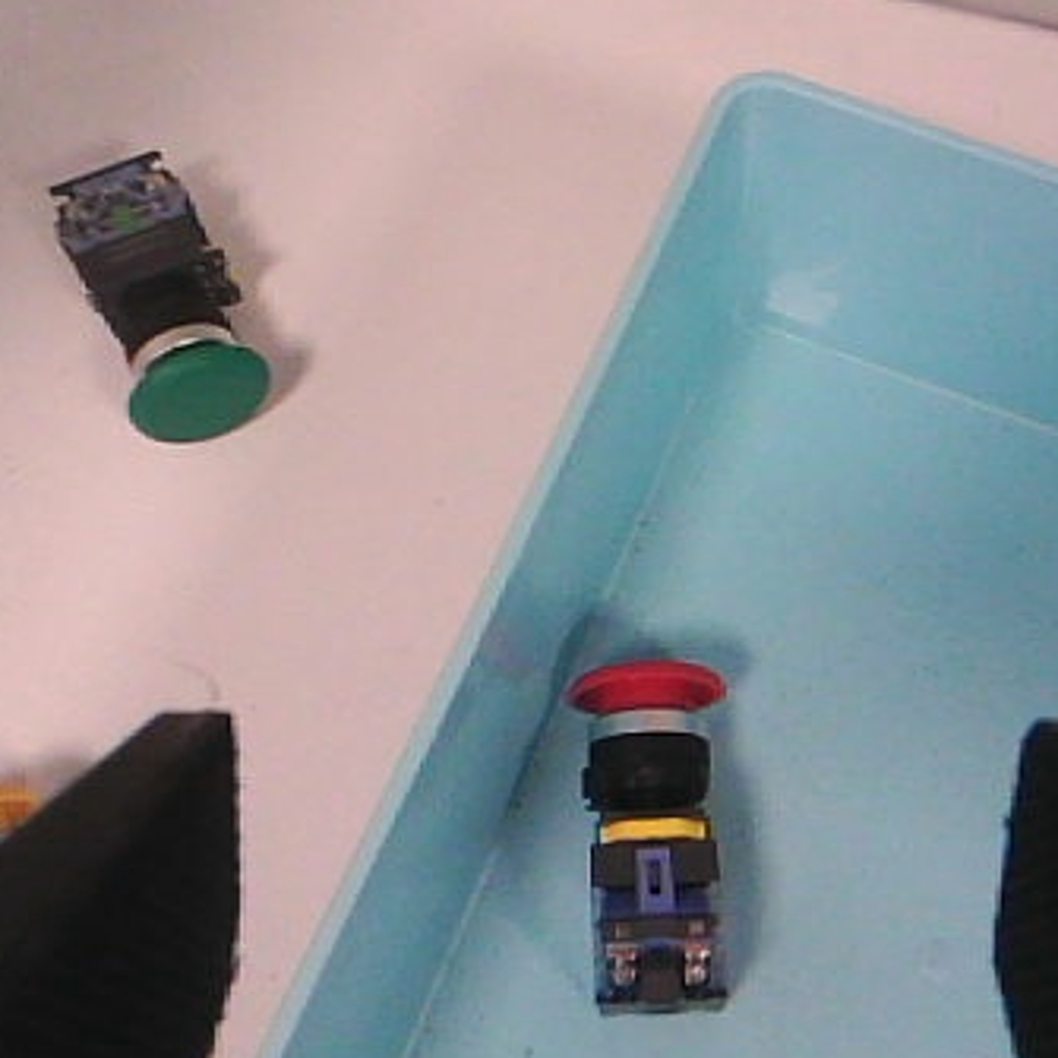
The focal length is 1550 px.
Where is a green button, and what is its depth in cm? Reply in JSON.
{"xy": [197, 393], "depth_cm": 41.5}
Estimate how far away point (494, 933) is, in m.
0.38
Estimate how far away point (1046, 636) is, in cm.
41.2
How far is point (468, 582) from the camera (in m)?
0.42
